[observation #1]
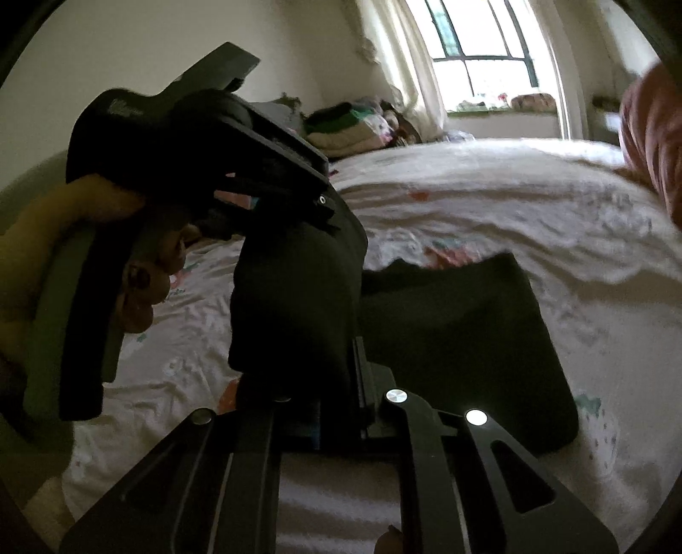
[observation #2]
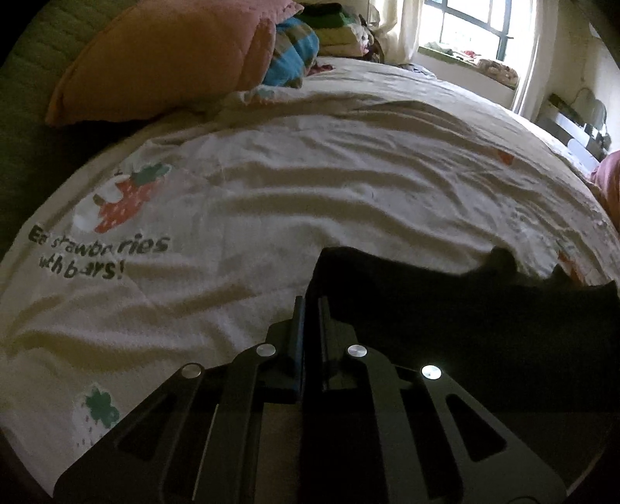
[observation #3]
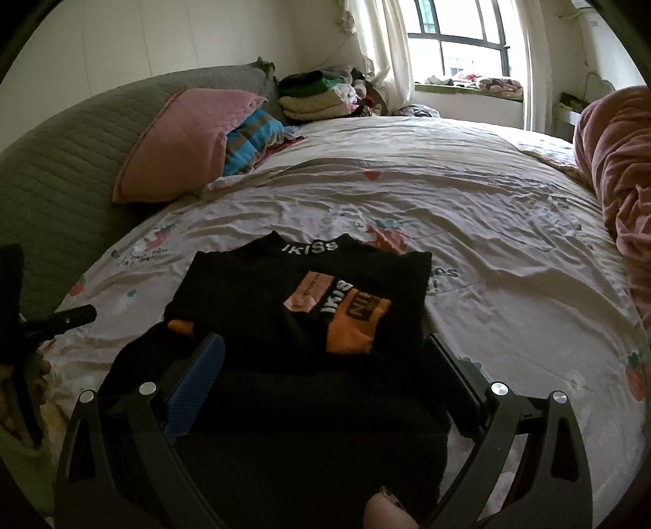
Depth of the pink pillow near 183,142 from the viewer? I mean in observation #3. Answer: 0.647 m
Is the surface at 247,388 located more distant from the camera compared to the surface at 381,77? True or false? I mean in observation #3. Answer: false
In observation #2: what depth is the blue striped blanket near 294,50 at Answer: 0.400 m
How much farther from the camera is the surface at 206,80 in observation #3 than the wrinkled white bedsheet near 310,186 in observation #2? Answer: 0.758 m
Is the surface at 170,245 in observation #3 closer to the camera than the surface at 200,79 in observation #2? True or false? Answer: false
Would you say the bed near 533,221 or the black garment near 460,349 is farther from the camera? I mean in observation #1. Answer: the bed
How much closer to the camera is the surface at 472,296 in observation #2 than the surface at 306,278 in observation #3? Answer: 0.211 m
